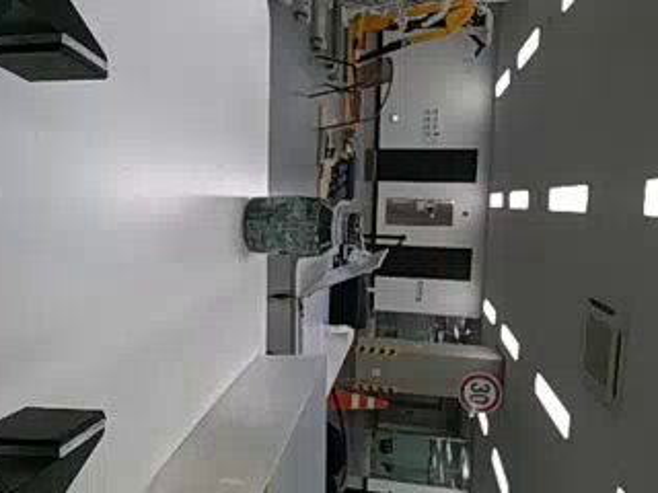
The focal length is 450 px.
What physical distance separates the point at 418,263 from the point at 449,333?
5.288 ft

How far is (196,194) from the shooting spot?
0.390 metres

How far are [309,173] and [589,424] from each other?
142.34 inches

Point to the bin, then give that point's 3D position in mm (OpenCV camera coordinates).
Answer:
(247, 432), at (-73, 168, 399)

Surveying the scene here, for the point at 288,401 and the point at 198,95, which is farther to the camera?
the point at 288,401

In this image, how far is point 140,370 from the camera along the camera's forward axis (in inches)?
12.50

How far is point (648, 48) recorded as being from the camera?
356.7 cm

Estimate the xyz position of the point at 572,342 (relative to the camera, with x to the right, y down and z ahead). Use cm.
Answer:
(255.7, 100.6, 468.2)

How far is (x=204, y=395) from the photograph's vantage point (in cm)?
42.6

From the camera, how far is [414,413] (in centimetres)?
1051.2

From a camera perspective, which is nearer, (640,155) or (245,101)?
(245,101)

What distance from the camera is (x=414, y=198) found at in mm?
9048

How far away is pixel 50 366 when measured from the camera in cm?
23.3

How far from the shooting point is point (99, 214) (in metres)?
0.266

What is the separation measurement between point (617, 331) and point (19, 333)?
442.2 centimetres

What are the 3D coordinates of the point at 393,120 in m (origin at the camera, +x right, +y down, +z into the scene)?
(1.235, -2.423, 8.513)

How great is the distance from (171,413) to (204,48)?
0.316m
